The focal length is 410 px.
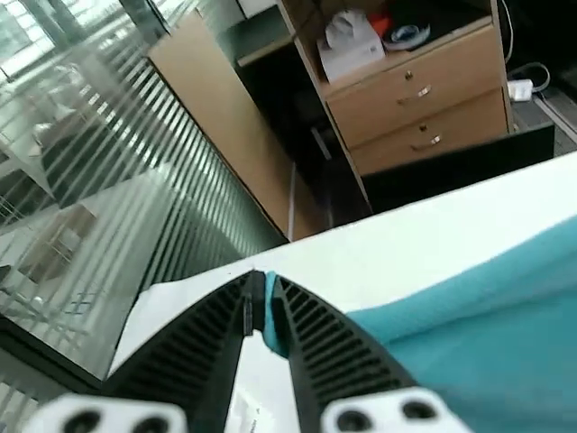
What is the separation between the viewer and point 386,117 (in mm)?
1448

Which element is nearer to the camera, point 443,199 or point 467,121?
point 443,199

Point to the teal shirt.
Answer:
[478, 326]

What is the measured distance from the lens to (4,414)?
564 millimetres

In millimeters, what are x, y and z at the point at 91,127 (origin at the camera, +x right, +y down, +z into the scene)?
(-442, -201, 919)

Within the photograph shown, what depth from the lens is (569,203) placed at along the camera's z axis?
1.568ft

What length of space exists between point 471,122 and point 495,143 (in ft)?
1.345

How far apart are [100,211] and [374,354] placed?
0.876 metres

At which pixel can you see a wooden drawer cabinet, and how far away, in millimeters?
[424,100], 1389 millimeters

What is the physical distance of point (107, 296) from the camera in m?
0.801

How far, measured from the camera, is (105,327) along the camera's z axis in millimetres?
766

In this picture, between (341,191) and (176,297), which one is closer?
(176,297)

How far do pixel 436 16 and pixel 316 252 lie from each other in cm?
117.5

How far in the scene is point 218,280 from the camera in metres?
0.699

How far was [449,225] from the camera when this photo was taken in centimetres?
53.4

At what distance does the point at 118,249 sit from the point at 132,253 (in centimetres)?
3.5

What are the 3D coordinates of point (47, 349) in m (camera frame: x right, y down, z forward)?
(-0.371, 0.203, 0.628)

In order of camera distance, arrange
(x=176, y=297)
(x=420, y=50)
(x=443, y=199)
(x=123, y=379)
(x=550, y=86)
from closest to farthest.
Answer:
(x=123, y=379) → (x=443, y=199) → (x=176, y=297) → (x=420, y=50) → (x=550, y=86)

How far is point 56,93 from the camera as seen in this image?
2.840 ft
